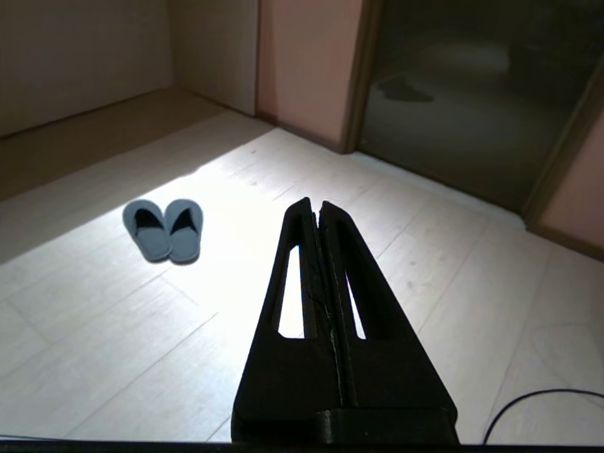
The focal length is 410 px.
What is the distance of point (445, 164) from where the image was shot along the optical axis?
1.45m

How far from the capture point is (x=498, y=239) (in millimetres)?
1269

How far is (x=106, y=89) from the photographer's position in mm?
1700

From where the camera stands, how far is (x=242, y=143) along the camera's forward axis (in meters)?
1.60

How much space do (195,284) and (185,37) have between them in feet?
4.24

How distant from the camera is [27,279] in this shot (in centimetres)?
96.7

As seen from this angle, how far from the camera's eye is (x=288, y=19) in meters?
1.48

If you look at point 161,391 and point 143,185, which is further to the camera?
point 143,185

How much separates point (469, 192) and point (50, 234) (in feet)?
4.40

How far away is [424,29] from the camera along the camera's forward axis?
127.4 cm

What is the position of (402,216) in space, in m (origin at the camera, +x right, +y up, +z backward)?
(0.318, 0.030, -1.316)

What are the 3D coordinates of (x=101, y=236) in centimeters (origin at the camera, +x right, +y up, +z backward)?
(-56.1, -2.9, -110.7)

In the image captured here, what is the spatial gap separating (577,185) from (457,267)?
427 millimetres

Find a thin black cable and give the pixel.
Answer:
(570,391)

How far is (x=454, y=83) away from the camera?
130.0 cm

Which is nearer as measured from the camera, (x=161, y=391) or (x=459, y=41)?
(x=161, y=391)

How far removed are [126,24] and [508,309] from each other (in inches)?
68.70

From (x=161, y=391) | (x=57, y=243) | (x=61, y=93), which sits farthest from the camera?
(x=61, y=93)
